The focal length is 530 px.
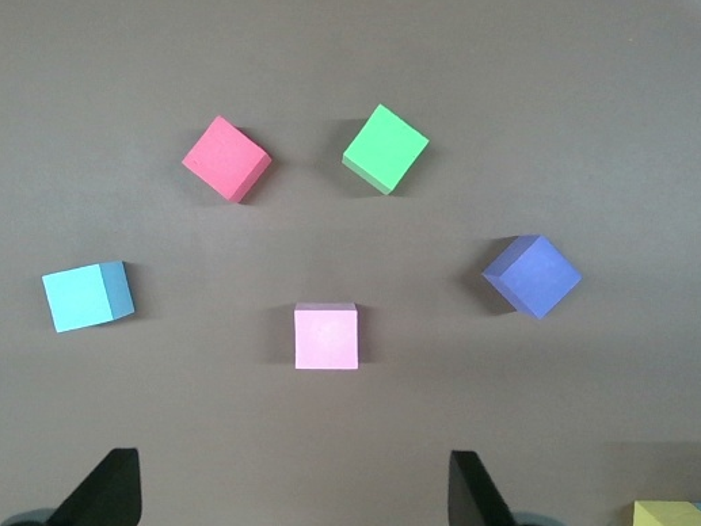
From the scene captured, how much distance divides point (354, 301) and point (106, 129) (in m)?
0.33

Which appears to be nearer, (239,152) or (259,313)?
(239,152)

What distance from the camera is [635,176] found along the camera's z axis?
1.929ft

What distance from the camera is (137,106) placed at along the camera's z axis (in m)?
0.56

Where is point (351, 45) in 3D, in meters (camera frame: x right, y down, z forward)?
(0.001, -0.231, 0.567)

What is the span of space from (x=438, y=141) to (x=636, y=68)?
0.23m

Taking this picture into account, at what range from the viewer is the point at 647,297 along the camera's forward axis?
1.955 feet

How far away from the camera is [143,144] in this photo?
562 millimetres

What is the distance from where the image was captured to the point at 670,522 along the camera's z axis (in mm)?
566

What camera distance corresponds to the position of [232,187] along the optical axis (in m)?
0.51

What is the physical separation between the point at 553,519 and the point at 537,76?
19.69 inches

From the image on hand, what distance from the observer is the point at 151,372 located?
0.58 meters

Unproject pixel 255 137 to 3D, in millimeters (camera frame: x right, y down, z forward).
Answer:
(-103, -135, 567)

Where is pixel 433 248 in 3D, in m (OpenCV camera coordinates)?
(0.090, -0.015, 0.583)

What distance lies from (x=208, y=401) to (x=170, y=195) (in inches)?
9.18

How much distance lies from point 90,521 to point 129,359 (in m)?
0.50

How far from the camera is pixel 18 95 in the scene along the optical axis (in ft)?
1.81

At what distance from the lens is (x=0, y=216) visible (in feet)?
1.83

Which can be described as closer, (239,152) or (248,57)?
(239,152)

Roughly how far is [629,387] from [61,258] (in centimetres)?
65.2
